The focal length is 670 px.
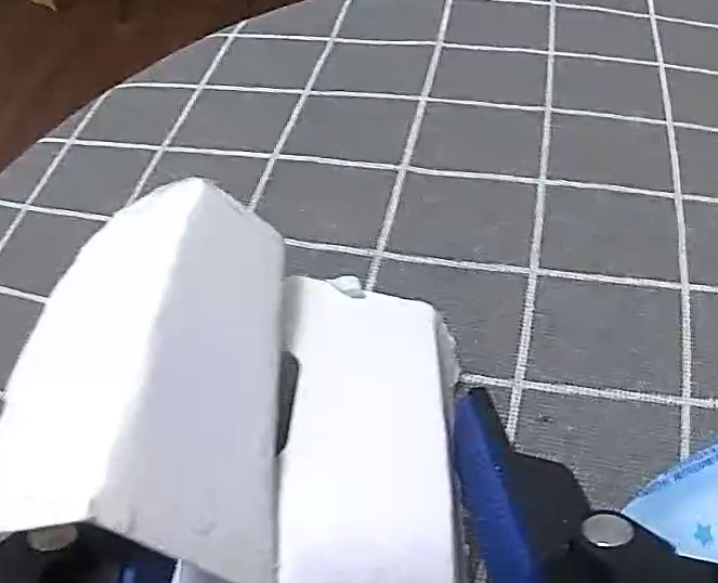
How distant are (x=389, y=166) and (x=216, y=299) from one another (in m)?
0.102

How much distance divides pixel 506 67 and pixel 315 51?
2.75 inches

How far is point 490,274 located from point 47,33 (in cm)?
148.9

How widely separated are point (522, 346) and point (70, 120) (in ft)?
0.596

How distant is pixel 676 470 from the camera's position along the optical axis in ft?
0.372

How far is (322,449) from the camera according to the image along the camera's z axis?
3.98 inches

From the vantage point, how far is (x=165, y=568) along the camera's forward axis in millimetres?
81

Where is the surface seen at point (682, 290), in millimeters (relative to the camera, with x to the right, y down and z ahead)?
(83, 1, 156)

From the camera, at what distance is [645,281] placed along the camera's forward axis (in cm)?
16.0

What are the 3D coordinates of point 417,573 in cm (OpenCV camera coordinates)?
(0.9, 4.1, 9.0)

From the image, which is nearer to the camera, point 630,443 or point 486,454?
point 486,454

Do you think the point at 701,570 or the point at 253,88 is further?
the point at 253,88

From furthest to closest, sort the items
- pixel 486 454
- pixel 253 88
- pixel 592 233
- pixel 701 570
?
pixel 253 88 > pixel 592 233 > pixel 486 454 > pixel 701 570

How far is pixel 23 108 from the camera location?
1.149 metres

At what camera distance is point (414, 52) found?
0.225 m

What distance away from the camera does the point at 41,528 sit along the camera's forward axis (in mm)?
75

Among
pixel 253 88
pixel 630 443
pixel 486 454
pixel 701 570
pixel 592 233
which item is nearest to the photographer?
pixel 701 570

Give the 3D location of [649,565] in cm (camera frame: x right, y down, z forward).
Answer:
(3.6, 3.4, 7.1)

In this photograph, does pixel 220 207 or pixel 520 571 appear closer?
pixel 520 571

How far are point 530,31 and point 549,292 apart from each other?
0.375 feet

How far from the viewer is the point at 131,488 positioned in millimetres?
78

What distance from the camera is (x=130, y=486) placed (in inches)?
3.08

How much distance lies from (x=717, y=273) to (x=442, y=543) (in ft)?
0.368
